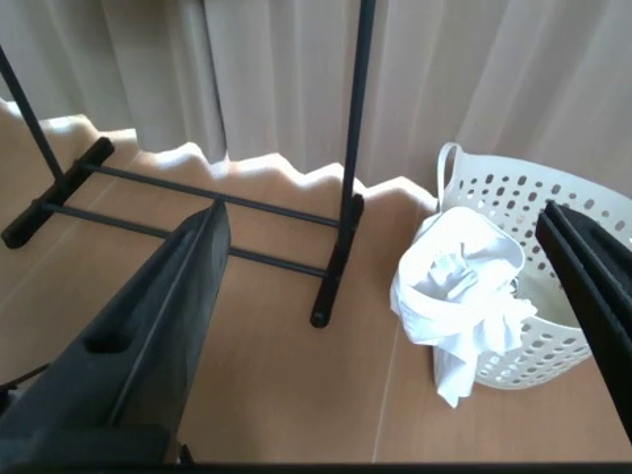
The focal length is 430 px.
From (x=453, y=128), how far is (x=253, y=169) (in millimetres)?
581

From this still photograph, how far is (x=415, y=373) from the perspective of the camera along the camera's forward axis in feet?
2.865

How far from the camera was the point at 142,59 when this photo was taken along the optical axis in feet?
3.523

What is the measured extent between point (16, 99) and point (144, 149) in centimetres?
33.9

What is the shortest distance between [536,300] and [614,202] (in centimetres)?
29.3

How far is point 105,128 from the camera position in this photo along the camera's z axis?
1303 mm

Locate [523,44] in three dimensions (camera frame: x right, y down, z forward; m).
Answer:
(0.421, -0.392, 0.820)

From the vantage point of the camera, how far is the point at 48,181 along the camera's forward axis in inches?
47.42

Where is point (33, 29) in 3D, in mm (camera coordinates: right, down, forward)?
(-719, -531, 1144)

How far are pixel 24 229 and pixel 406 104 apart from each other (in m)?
0.959

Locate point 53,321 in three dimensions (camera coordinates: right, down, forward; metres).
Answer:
(-0.544, 0.177, 0.930)

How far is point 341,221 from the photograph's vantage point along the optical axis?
97.3 cm

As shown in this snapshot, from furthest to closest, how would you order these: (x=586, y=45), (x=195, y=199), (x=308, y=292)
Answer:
(x=195, y=199) → (x=308, y=292) → (x=586, y=45)

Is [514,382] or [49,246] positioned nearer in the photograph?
[514,382]

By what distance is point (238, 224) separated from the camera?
44.20 inches

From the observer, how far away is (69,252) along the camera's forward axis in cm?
105.0

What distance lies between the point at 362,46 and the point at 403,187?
626 millimetres

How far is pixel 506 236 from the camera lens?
65.7 cm

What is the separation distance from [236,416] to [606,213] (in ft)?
2.713

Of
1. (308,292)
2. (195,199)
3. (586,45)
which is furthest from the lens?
(195,199)

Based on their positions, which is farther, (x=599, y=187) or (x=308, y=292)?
(x=308, y=292)

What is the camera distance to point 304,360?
0.888 meters
